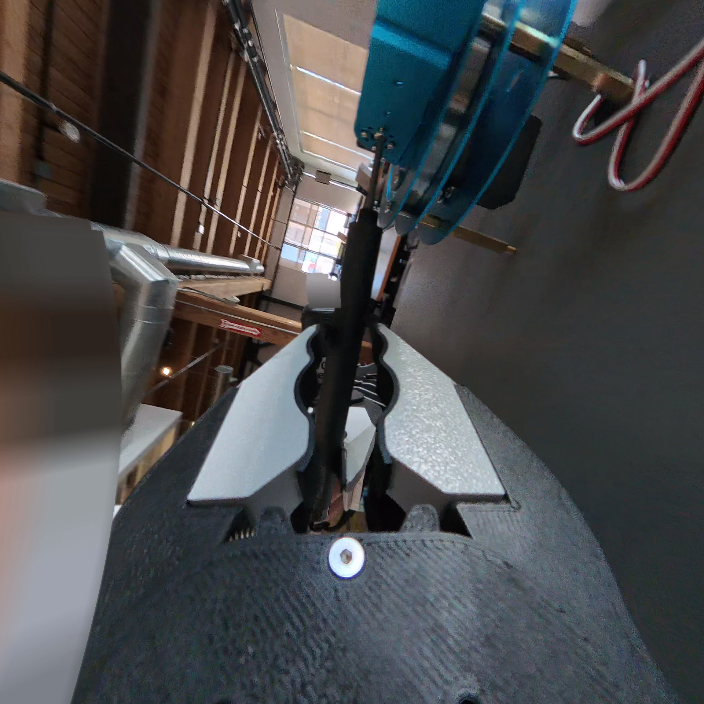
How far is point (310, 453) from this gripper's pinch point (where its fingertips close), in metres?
0.09

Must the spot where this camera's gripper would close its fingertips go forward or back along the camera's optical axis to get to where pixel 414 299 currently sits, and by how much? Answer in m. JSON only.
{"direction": "forward", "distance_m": 0.164}

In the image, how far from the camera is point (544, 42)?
0.10 meters

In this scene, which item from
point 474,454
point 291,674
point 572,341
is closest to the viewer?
point 291,674

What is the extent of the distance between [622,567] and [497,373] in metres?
0.09

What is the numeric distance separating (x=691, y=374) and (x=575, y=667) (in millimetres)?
79

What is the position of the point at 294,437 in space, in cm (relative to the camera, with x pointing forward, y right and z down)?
(7.7, -1.5, 2.2)

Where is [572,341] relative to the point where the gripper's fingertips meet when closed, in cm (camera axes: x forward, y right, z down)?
(-3.9, 8.7, 0.9)

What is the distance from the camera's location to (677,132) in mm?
93

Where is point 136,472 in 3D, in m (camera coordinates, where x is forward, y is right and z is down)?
(3.412, -2.493, 1.396)

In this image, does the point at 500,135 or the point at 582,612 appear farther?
the point at 500,135

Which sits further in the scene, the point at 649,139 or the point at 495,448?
the point at 649,139

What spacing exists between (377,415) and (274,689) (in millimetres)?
195

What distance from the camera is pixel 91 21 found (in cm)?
233.9

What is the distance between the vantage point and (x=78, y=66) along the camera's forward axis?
2.34 m

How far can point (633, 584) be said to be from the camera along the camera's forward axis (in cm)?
7.7

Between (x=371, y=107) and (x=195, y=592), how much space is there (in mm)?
154

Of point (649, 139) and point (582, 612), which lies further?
point (649, 139)

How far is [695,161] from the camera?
0.293 feet

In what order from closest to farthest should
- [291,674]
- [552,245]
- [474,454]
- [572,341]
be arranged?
[291,674]
[474,454]
[572,341]
[552,245]

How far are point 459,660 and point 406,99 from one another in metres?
0.15

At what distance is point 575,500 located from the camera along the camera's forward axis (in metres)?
0.10

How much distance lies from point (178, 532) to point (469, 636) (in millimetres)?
53

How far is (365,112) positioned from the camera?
119 millimetres

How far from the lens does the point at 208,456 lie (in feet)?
0.24

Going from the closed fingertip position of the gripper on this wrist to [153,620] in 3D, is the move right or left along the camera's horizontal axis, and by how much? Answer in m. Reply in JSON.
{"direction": "left", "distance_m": 0.028}

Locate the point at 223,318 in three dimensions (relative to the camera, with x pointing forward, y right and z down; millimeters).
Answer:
(3302, -1433, -379)
